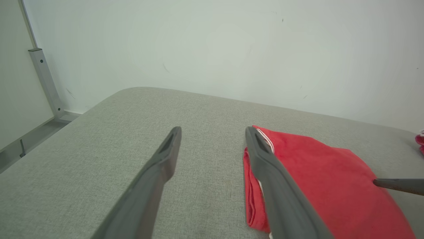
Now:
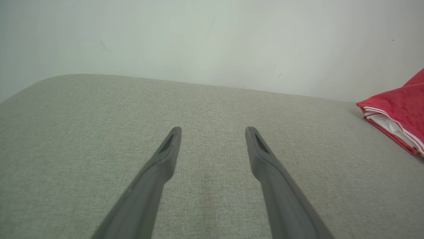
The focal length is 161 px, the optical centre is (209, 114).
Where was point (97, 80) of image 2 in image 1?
[163, 92]
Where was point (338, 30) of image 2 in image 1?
[362, 58]
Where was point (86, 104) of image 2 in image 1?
[161, 107]
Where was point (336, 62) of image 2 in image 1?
[362, 87]
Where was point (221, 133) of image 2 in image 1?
hidden
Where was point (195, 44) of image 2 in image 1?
[233, 68]
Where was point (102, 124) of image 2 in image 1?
[174, 120]
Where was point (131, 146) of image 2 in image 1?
[195, 134]
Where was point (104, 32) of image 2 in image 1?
[165, 57]
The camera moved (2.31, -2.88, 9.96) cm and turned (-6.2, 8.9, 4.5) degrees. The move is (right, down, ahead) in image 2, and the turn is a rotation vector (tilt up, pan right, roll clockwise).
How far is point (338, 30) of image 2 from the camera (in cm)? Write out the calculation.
In image 1: (362, 58)
Lens distortion: too large to triangulate
Depth by eye ≈ 48.9 cm
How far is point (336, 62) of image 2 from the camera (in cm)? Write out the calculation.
In image 1: (362, 87)
Lens distortion: too large to triangulate
Depth by eye ≈ 55.0 cm
